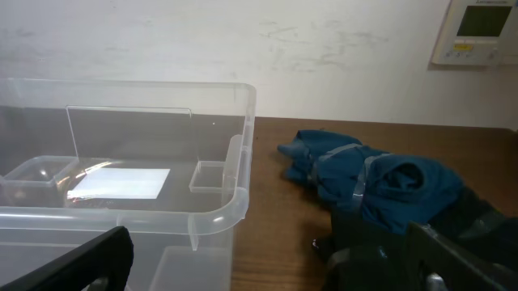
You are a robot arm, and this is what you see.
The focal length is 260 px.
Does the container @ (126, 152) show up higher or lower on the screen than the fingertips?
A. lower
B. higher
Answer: B
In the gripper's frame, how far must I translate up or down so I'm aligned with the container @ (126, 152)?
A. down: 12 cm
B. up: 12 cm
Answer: A
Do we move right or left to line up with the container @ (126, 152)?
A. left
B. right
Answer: A
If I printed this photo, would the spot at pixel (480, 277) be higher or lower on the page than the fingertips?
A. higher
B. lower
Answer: B
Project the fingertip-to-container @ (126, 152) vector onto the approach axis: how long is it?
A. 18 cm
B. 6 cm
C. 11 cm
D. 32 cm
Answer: D
